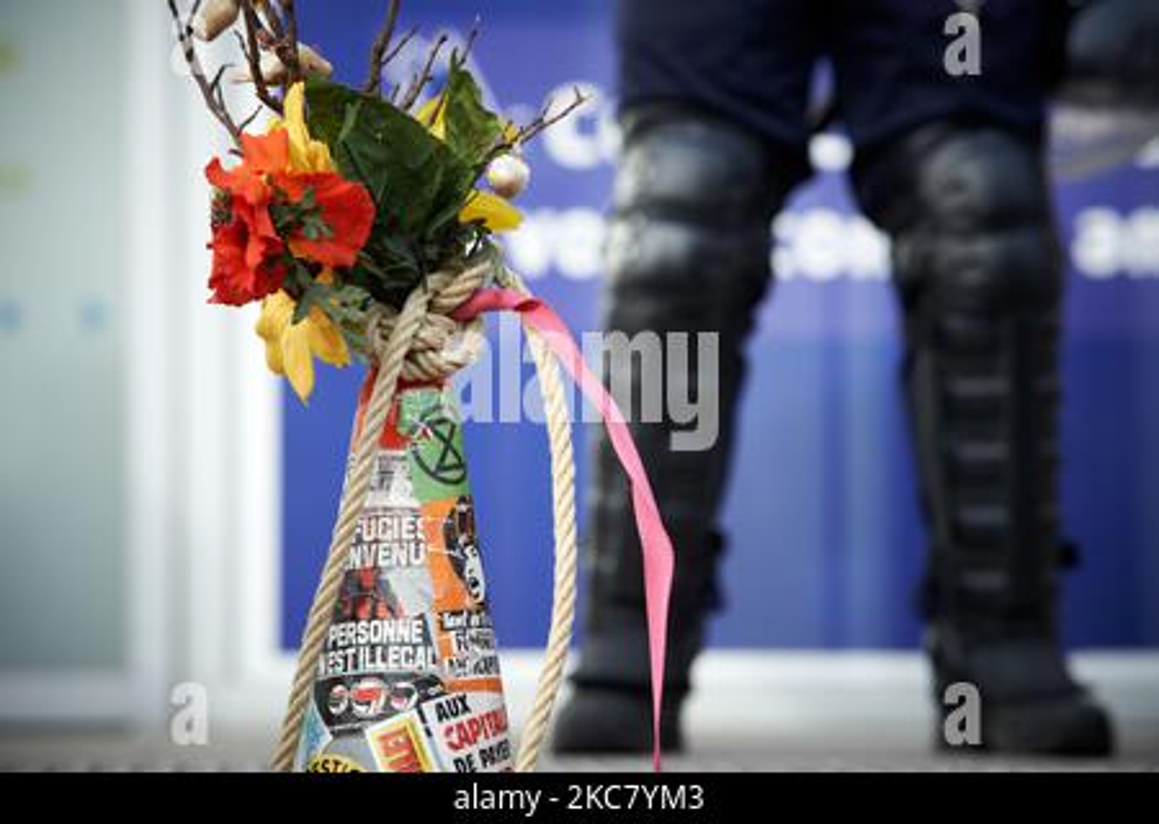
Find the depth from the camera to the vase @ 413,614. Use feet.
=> 5 ft
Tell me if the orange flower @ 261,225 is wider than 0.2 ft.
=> Yes
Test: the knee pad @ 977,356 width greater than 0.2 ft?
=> Yes
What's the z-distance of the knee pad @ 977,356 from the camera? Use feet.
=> 7 ft
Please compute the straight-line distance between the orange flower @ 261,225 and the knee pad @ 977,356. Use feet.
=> 3 ft
